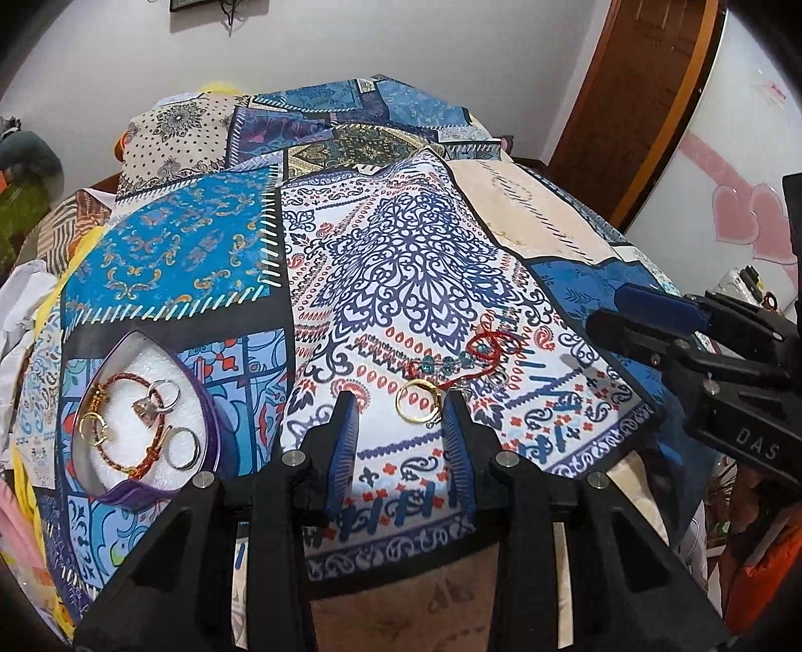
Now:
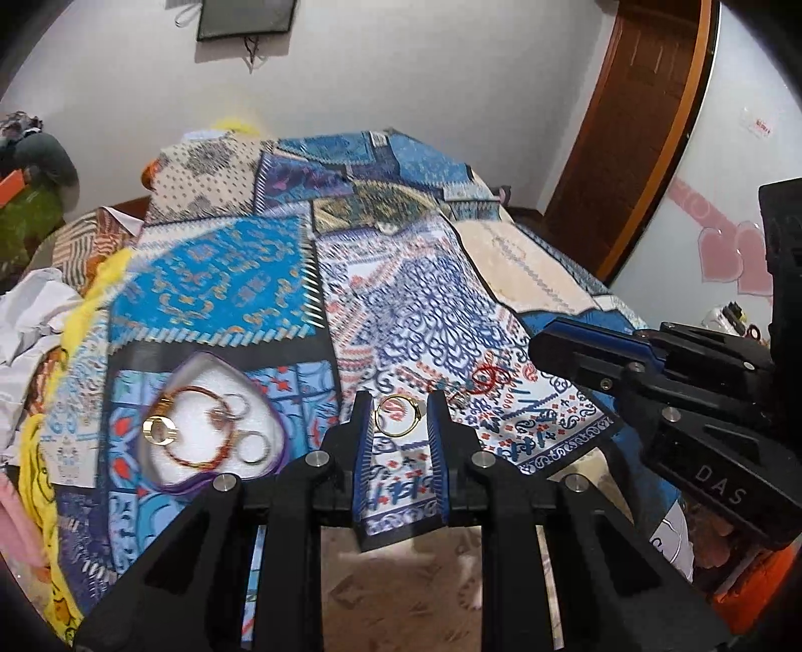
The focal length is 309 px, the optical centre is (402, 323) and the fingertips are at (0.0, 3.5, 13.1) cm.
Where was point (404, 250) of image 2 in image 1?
[383, 188]
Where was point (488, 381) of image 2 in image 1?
[487, 352]
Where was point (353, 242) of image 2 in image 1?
[324, 185]
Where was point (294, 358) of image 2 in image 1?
[245, 328]
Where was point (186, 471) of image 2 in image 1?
[119, 476]
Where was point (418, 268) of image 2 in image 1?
[396, 207]
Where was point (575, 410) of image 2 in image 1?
[605, 394]
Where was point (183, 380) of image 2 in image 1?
[116, 367]
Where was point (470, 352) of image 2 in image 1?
[461, 314]
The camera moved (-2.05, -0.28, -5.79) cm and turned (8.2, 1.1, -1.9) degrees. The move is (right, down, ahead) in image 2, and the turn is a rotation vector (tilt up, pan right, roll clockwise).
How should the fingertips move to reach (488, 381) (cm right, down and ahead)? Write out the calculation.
Match in image 1: (487, 352)
Lens distortion: too large to triangulate
Depth ≈ 20.6 cm
Right of the camera ≈ 6.0 cm
Down from the camera ≈ 4.0 cm
Offset = (right, down, depth) - fingertips = (6.0, 4.0, 20.6) - (0.0, 3.5, 13.1) = (6.0, 0.5, 7.5) cm
Between the fingers? no
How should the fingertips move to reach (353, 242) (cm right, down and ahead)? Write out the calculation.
Match in image 1: (324, 185)
Lens distortion: too large to triangulate
Depth ≈ 34.6 cm
Right of the camera ≈ -5.7 cm
Down from the camera ≈ -9.4 cm
Offset = (right, down, depth) - fingertips = (-5.7, -9.4, 34.6) - (0.0, 3.5, 13.1) = (-5.7, -12.9, 21.5) cm
Between the fingers? no
